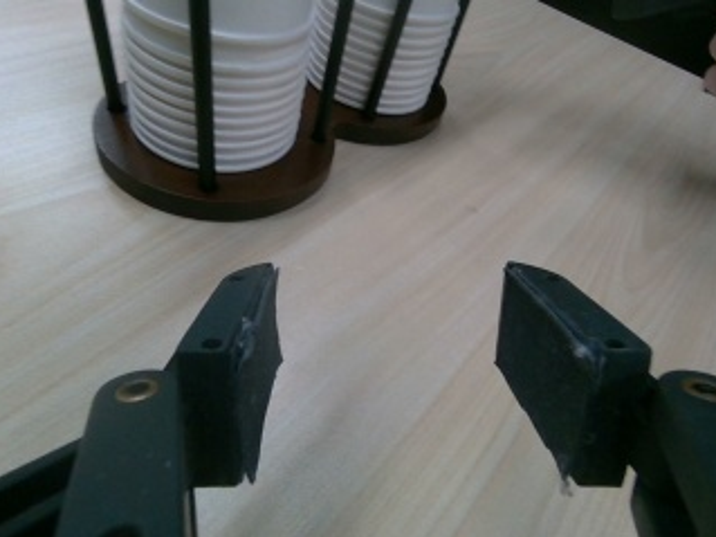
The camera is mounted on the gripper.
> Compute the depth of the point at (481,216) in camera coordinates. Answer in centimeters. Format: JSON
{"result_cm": 24.4}
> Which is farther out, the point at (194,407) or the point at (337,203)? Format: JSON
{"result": "point at (337,203)"}
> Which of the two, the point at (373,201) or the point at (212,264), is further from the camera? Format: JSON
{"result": "point at (373,201)"}
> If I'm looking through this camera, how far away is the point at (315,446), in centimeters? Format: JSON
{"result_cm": 14.6}
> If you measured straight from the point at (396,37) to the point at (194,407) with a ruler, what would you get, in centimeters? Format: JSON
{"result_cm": 20.4}
